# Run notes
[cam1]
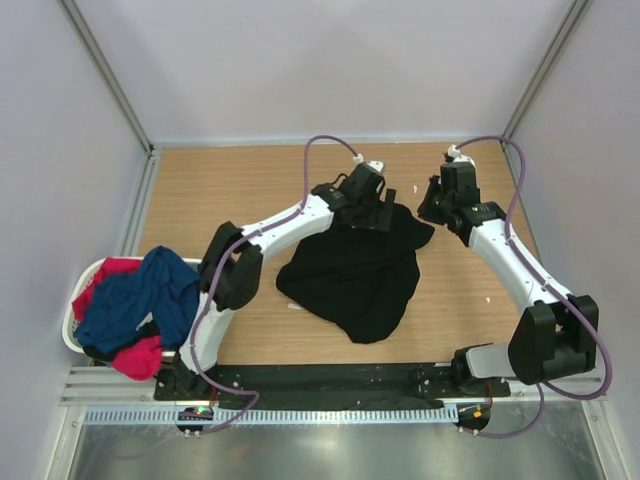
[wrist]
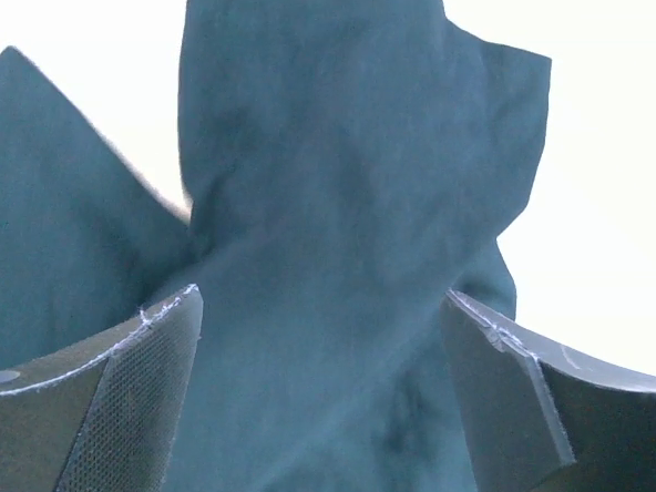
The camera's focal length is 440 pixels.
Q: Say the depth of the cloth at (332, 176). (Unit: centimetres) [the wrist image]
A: 23.4 cm
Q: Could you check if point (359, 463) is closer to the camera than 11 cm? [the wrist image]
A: no
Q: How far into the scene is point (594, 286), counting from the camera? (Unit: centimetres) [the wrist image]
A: 29.7 cm
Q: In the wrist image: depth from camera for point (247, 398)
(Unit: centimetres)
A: 22.8 cm
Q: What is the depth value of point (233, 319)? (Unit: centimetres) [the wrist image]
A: 22.5 cm
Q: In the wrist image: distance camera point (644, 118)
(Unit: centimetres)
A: 28.3 cm
